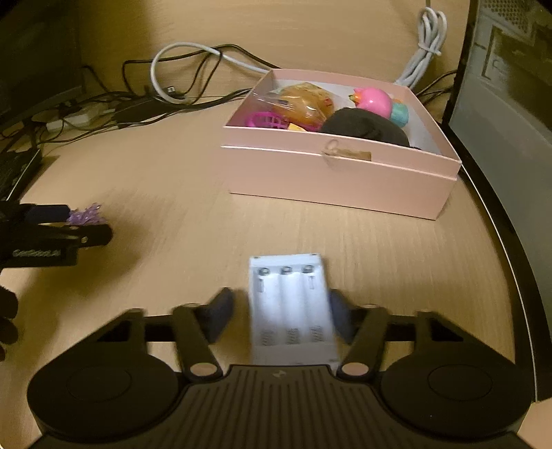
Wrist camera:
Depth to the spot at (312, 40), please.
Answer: 11.9 in
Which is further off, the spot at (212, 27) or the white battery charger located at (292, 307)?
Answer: the spot at (212, 27)
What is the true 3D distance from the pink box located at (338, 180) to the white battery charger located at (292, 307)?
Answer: 4.4 in
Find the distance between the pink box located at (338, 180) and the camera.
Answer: 7.9 in
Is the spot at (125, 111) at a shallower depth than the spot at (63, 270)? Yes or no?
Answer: no
